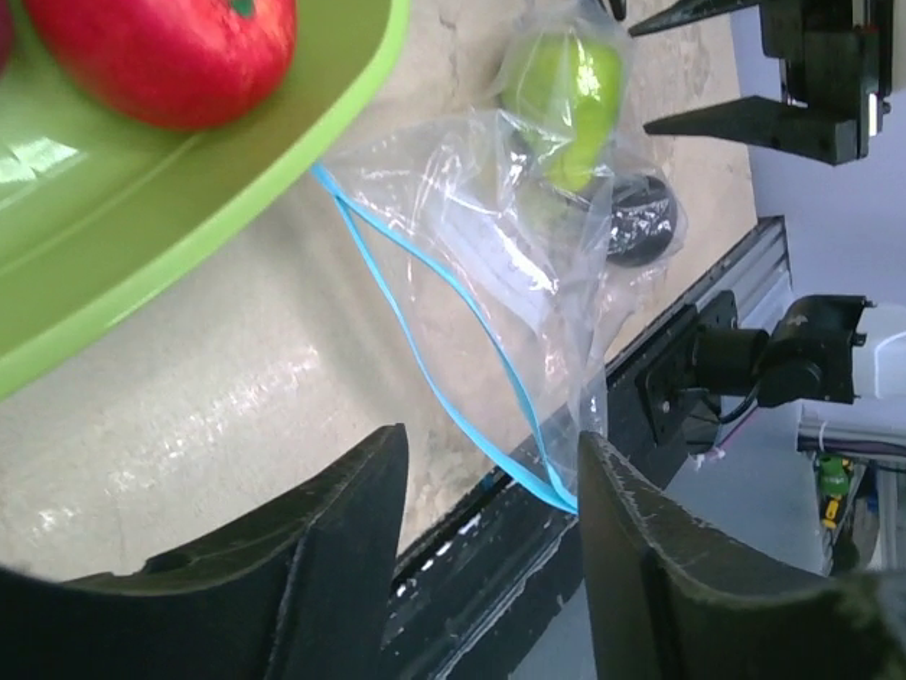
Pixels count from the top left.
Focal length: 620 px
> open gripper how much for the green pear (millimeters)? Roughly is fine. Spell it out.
Seventy-one millimetres
